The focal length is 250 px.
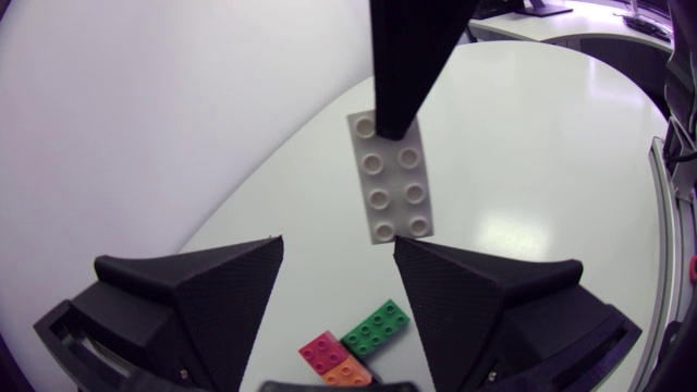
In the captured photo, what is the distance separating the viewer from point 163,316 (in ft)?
0.122

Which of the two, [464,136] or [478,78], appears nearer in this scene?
[464,136]

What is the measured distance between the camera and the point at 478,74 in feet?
1.671

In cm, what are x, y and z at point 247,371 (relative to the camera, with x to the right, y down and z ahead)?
(-11.9, 26.0, 23.9)

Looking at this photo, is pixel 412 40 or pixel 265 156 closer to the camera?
pixel 412 40

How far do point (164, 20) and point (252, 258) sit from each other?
69.3 cm

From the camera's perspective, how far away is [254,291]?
8.2 cm

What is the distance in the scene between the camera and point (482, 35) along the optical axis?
37.12 inches

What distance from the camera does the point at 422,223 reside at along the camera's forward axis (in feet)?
0.350

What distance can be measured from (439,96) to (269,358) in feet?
1.960

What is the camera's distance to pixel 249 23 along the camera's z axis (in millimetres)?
586

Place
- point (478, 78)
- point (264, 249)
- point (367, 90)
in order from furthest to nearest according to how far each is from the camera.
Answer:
1. point (367, 90)
2. point (478, 78)
3. point (264, 249)

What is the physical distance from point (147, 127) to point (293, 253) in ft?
1.582

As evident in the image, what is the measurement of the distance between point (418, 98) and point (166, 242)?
719 millimetres

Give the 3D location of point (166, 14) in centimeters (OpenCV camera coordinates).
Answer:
(-44.5, -42.3, 42.1)

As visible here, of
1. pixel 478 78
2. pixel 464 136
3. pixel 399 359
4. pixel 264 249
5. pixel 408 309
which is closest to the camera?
pixel 264 249

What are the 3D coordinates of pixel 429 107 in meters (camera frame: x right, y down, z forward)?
(0.203, -0.153, 0.500)

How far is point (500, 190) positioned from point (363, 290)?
0.219 m

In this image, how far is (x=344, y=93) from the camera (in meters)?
0.859

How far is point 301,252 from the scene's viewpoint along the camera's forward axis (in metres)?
0.371

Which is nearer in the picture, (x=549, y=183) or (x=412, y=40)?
(x=412, y=40)

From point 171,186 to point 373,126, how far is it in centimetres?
63.2

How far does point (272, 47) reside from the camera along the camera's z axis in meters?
0.652
